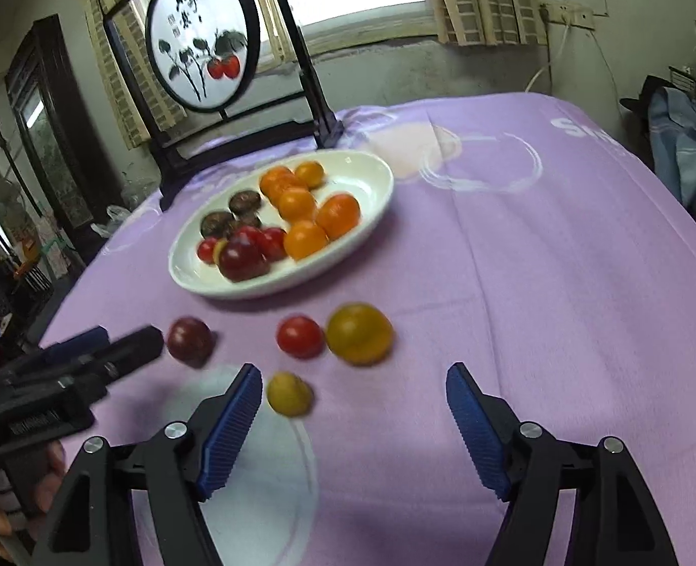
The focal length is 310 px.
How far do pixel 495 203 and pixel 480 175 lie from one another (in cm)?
5.4

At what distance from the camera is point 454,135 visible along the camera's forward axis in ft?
1.235

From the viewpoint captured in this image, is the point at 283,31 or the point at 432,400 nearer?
the point at 432,400

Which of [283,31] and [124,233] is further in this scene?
[283,31]

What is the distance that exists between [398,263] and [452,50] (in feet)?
3.164

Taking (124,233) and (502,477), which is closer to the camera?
(502,477)

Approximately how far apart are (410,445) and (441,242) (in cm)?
16.7

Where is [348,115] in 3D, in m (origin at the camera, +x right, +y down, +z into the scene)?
(0.000, -0.330, 0.552)

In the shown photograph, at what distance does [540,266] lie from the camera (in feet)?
0.670

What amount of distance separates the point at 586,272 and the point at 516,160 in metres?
0.178

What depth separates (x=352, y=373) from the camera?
19.6 cm

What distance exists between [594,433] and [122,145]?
1858mm

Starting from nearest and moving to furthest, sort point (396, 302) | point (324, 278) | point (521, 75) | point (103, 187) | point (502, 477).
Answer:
point (502, 477)
point (396, 302)
point (324, 278)
point (521, 75)
point (103, 187)

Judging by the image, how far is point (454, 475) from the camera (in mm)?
133

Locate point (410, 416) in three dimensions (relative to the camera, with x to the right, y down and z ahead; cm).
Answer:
(3.6, 7.7, 16.5)

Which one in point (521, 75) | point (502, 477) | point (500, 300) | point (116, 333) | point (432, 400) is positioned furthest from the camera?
point (521, 75)

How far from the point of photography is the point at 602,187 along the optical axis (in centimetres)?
23.7

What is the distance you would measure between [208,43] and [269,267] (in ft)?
1.330

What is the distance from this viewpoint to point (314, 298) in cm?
25.2

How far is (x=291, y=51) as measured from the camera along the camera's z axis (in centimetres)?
85.4

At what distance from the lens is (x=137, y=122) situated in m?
0.860

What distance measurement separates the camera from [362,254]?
0.274 metres

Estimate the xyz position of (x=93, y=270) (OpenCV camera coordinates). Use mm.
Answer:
(-471, -25, 436)
